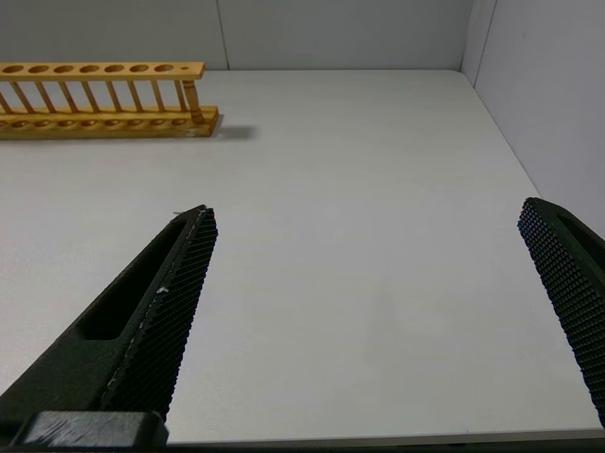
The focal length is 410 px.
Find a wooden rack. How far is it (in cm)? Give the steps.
Pixel: (7, 121)
Edges: (74, 63), (74, 138)
Apparent size = 138 - 63 = 75 px
True size: about 9.3 cm
Depth = focal length * true size / apparent size = 410 * 9.3 / 75 = 50.8 cm
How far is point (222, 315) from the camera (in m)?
0.310
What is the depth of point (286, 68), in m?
0.742
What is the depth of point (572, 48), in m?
0.432
